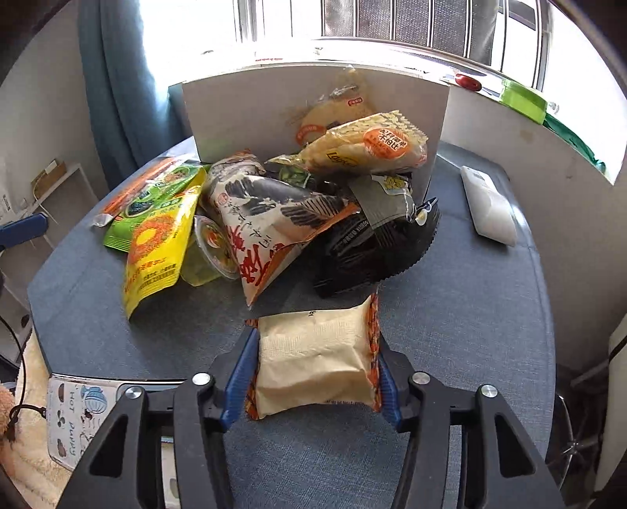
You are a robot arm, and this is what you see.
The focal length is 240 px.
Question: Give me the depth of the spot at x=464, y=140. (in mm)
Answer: 324 millimetres

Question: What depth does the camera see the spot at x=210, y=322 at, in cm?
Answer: 13.9 centimetres

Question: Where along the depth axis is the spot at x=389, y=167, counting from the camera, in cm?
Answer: 12.5 centimetres

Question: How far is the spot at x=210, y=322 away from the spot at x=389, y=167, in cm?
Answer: 14.2 centimetres

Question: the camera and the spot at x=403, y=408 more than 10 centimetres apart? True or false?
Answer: false

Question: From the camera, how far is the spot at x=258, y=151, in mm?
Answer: 238 millimetres

